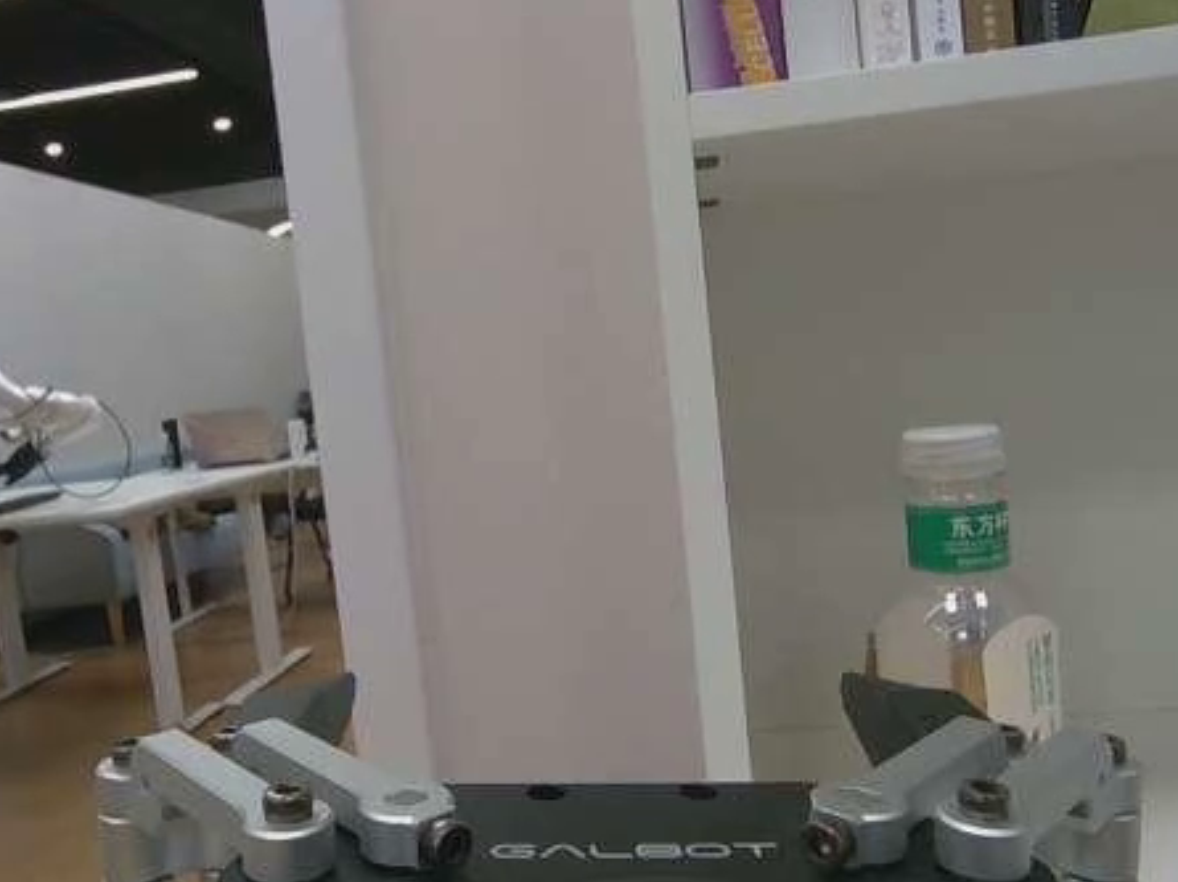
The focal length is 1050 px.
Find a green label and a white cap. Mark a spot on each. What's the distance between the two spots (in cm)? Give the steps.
Green label: at (951, 539), depth ≈ 42.0 cm
White cap: at (933, 451), depth ≈ 42.1 cm
Offset in the image plane ≈ 3.6 cm
Depth offset = 42.1 − 42.0 = 0.1 cm
Distance = √(offset in the image plane² + depth offset²) = √(3.6² + 0.1²) = 3.6 cm
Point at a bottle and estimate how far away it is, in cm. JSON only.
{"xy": [962, 631], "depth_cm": 41.4}
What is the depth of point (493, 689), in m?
0.704
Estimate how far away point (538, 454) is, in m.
0.680
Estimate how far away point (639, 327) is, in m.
0.659
